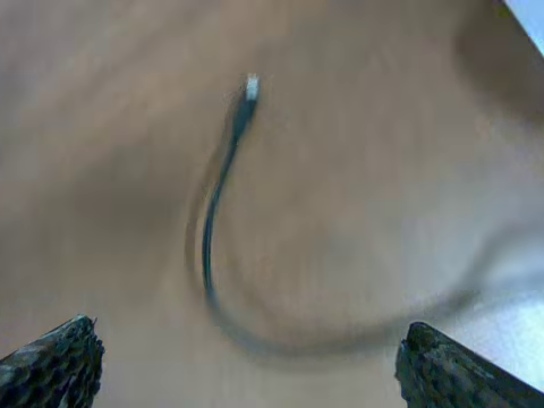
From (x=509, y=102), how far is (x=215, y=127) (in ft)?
0.515

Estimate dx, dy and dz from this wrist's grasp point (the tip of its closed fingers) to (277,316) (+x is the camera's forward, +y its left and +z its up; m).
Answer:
(0.108, -0.008, -0.027)

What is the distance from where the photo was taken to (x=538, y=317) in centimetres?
19.4

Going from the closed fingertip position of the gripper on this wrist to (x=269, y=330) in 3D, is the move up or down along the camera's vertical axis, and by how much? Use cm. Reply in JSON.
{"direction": "down", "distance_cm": 3.5}

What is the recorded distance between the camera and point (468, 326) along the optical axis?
19.6 cm

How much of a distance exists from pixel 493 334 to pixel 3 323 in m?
0.279

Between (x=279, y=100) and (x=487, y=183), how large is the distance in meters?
0.119

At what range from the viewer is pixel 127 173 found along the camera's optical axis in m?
0.211

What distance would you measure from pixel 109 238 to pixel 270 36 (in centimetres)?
14.9

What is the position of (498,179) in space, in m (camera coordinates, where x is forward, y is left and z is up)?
(0.197, -0.118, 0.013)

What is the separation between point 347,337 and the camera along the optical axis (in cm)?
20.0

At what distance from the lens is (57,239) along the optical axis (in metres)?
0.213

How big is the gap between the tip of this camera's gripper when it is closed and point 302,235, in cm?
11.2

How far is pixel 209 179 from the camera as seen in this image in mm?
207

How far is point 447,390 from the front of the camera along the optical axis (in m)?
0.076

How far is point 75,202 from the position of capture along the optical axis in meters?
0.213

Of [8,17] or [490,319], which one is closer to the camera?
[490,319]

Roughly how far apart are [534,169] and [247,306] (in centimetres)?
16.7

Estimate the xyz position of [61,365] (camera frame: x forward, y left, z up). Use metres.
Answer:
(0.075, 0.044, -0.034)

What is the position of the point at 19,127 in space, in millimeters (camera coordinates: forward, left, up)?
(216, 155, 47)

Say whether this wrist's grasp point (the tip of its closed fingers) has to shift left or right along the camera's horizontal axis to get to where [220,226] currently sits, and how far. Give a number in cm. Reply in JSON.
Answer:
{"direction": "left", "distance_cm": 2.4}

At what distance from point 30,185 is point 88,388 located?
0.570 feet

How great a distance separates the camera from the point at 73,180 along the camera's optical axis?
0.213m
